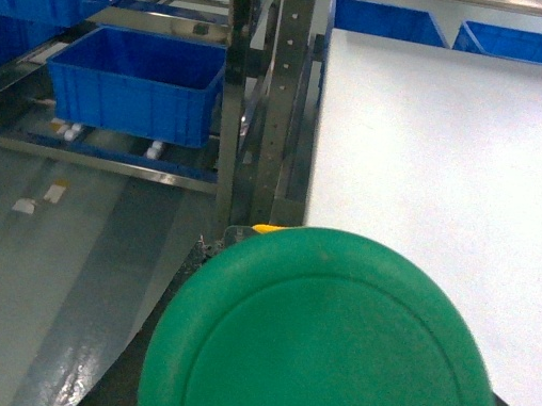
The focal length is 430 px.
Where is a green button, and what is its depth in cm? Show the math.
Pixel: (315, 329)
Edges: (162, 317), (461, 317)
Apparent size = 461 - 162 = 299 px
Real size ≈ 5.2 cm
Distance = focal length × real size / apparent size = 430 × 5.2 / 299 = 7.5 cm
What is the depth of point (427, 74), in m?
0.56
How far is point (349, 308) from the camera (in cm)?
7.3
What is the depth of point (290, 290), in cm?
7.5
